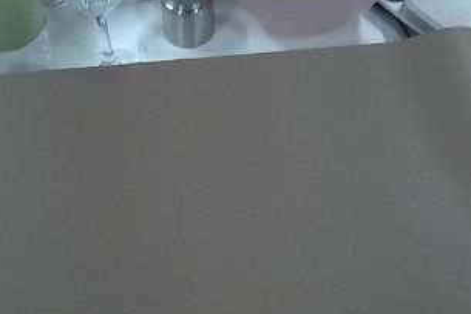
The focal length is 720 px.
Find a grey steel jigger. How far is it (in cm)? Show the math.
Position in the image: (189, 2)
Endpoints: (162, 13), (213, 13)
Apparent span = 213 - 162 = 51 px
Real span ~ 5.4 cm
Distance from the camera = focal length * real span / apparent span = 720 * 5.4 / 51 = 76.2 cm
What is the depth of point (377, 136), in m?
0.58
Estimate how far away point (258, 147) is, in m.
0.58
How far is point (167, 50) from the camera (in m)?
0.79
